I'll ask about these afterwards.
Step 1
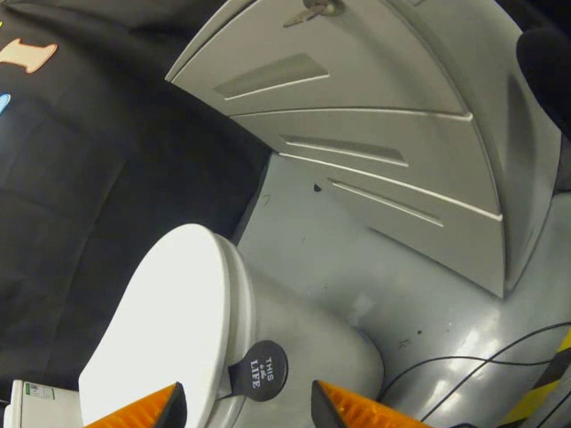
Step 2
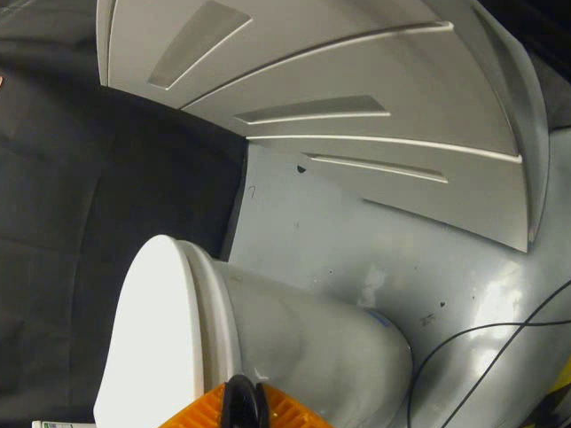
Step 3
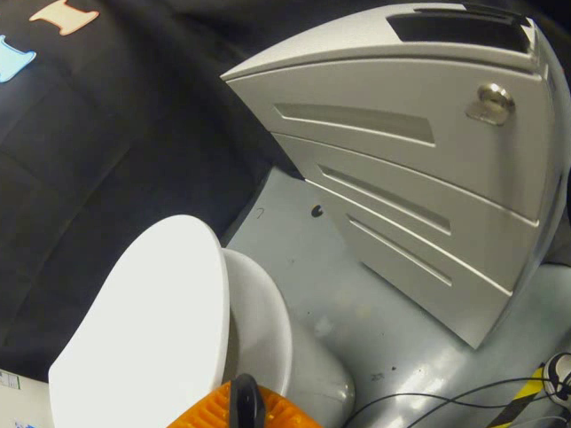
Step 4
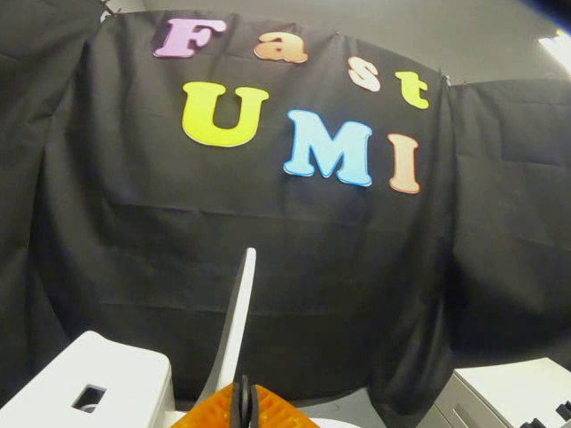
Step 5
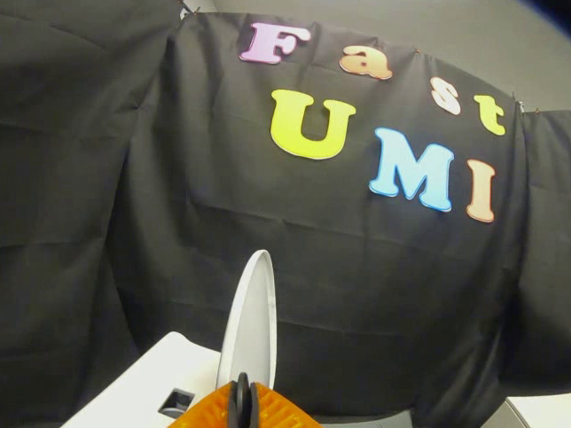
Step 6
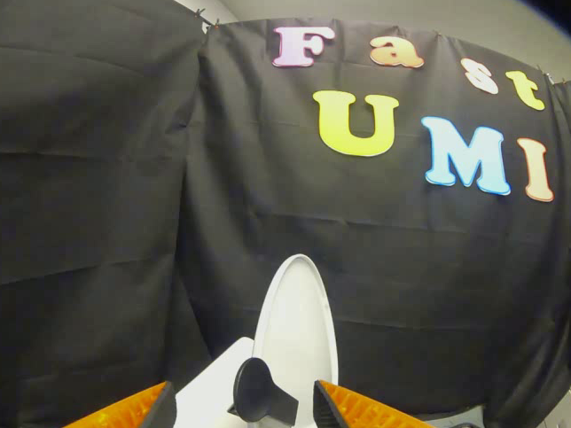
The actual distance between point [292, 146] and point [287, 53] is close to 0.63 meters.
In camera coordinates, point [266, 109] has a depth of 1.18 meters.
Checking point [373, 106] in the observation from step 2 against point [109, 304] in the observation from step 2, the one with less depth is point [373, 106] in the observation from step 2.
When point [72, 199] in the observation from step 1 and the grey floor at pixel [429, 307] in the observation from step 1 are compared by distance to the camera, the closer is the grey floor at pixel [429, 307] in the observation from step 1.
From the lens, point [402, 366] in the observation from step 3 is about 0.43 meters away.
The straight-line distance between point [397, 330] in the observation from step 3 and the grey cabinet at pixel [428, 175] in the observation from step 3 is 0.40 meters.
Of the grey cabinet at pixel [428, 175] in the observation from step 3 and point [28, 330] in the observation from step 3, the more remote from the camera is point [28, 330] in the observation from step 3.
